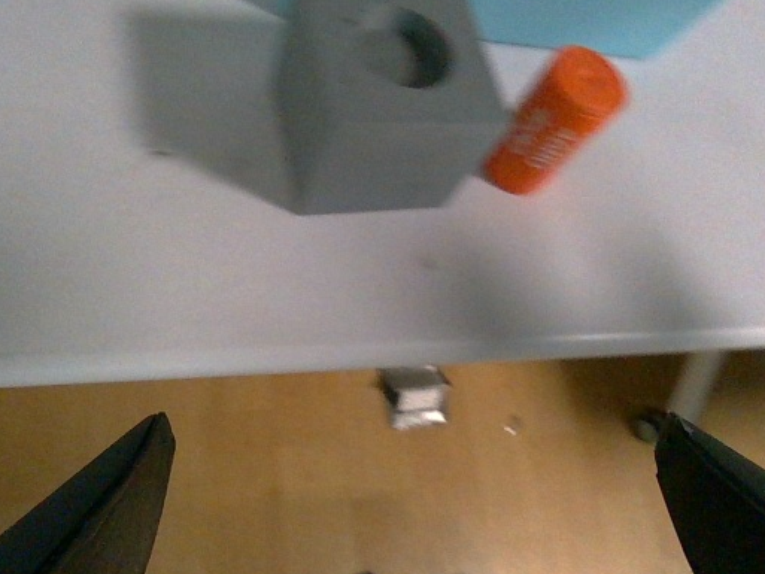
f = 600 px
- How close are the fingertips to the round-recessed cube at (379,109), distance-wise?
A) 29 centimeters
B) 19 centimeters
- B) 19 centimeters
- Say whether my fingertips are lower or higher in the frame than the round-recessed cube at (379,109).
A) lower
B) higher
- A) lower
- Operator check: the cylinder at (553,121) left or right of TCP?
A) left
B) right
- B) right
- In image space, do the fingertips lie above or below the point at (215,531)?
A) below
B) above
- B) above
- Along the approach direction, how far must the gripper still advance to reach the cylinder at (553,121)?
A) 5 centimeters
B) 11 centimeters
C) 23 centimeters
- C) 23 centimeters
